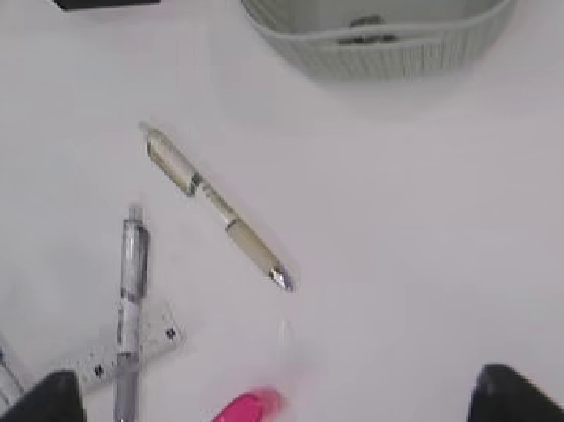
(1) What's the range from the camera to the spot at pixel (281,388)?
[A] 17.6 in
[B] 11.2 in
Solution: A
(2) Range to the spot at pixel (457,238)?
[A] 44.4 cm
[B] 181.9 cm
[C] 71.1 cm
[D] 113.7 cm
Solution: A
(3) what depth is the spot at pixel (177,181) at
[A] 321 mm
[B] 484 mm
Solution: B
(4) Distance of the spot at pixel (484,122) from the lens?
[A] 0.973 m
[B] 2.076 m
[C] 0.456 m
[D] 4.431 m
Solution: C
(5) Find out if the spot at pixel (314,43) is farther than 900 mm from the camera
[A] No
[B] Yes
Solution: A
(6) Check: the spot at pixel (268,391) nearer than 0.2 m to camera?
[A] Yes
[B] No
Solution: B
